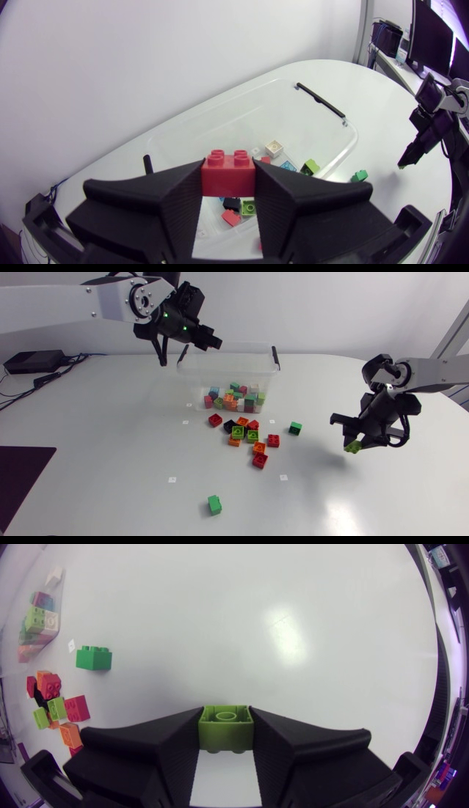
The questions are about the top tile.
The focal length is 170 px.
> So how far away from us is the container at (333, 149) in this picture in mm? Use a full sentence.
From the viewpoint of this photo, the container at (333, 149) is 239 millimetres away.
> So which is further, the spot at pixel (146, 81) or the red duplo brick at (228, 172)? Use a full sentence.
From the camera's viewpoint, the farther of the spot at pixel (146, 81) and the red duplo brick at (228, 172) is the spot at pixel (146, 81).
> The spot at pixel (322, 72) is it farther from camera than the spot at pixel (112, 99)? Return a boolean.
True
> Between the spot at pixel (252, 75) and the spot at pixel (136, 92), which is nearer the lens? Use a full sentence.
Between the spot at pixel (136, 92) and the spot at pixel (252, 75), the one that comes first in depth is the spot at pixel (136, 92).
> How far away does the spot at pixel (262, 25) sit from the point where this was shot in mm? Use a full sentence.
In this image, the depth of the spot at pixel (262, 25) is roughly 528 millimetres.
> What is the distance between the camera and the spot at pixel (245, 209) in mm? Use a full sentence.
The z-distance from the camera to the spot at pixel (245, 209) is 285 millimetres.
